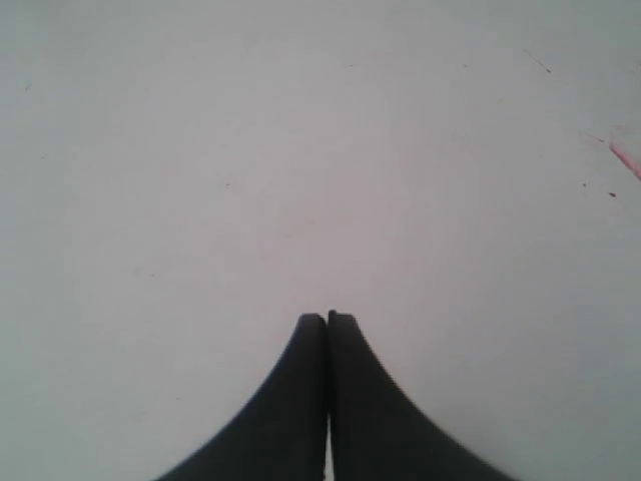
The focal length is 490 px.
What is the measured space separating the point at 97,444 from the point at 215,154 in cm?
18.7

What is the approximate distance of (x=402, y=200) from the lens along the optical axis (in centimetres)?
29.3

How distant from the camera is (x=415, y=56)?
0.40 metres

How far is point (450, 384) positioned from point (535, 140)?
17.8 centimetres

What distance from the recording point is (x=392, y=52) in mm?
404

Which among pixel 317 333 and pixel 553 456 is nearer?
pixel 317 333

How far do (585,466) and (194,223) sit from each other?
0.22m

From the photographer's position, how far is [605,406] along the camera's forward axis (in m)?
0.21

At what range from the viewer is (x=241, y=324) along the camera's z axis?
245 millimetres

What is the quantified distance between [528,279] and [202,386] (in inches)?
6.55

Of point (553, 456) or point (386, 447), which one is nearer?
point (386, 447)

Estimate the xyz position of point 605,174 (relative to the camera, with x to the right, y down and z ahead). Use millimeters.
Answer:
(168, -25, 293)

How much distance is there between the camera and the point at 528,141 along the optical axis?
0.32 m

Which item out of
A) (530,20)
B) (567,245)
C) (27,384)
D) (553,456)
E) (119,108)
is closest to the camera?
(553,456)

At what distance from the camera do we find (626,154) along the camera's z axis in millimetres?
303

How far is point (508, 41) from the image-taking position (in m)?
0.40

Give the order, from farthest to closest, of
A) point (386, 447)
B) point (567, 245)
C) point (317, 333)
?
1. point (567, 245)
2. point (317, 333)
3. point (386, 447)

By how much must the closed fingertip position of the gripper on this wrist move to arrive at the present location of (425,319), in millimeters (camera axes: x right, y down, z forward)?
(50, 17, 120)

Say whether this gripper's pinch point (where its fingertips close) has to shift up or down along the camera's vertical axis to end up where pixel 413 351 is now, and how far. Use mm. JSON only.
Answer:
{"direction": "down", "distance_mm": 30}

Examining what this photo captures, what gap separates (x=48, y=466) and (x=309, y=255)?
0.15 metres

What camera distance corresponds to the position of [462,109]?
0.35 meters

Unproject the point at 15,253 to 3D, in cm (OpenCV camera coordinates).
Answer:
(-17.6, 2.0, 28.9)

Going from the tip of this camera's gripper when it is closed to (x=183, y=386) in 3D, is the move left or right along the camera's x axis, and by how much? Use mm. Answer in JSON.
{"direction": "left", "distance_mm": 64}

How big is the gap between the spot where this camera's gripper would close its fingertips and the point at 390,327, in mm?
125

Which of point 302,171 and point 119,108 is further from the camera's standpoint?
point 119,108

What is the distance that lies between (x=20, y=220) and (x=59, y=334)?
9.6 centimetres

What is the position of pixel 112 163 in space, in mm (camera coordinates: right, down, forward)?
(-140, -37, 337)
